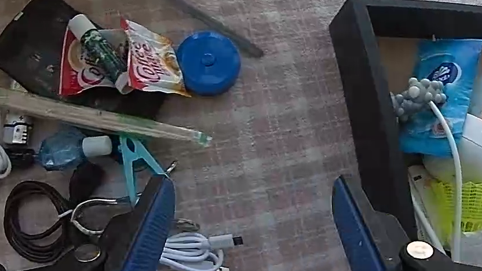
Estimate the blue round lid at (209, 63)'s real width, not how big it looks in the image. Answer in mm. 42 millimeters
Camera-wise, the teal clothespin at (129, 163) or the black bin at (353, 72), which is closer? The teal clothespin
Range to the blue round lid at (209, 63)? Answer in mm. 242 millimeters
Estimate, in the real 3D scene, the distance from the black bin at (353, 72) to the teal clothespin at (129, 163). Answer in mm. 166 millimeters
